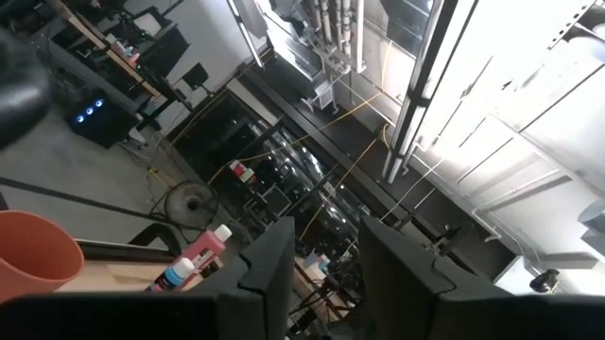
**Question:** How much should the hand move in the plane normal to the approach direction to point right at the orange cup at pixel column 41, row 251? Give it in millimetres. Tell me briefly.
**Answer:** Move 247 mm left and 104 mm down.

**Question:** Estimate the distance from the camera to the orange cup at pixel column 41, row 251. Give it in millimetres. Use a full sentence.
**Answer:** The distance from the camera to the orange cup at pixel column 41, row 251 comes out to 272 mm.

